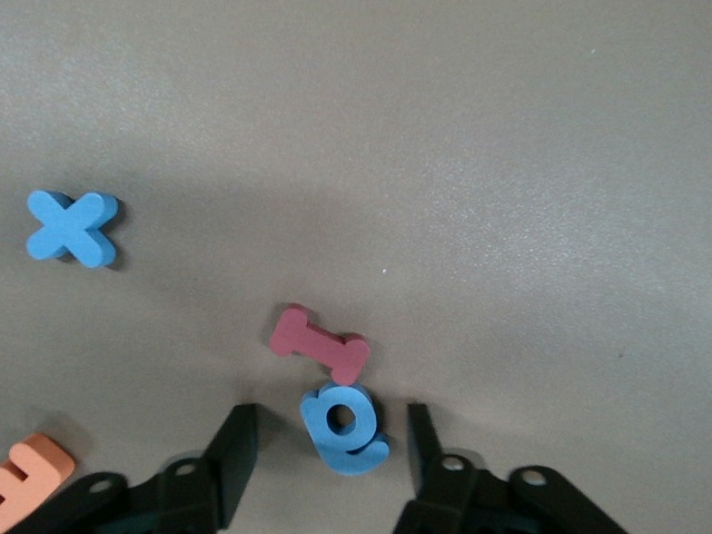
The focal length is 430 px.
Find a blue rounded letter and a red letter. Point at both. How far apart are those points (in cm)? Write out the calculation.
Blue rounded letter: at (344, 427), depth ~ 15.4 cm
Red letter: at (320, 344), depth ~ 14.4 cm
Offset across the image ~ 3.3 cm
Depth offset = 15.4 - 14.4 = 1.0 cm
Distance = sqrt(offset across the image**2 + depth offset**2) = sqrt(3.3**2 + 1.0**2) = 3.4 cm
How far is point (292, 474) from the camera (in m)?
0.157
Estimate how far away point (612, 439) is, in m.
0.160
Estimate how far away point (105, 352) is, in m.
0.150
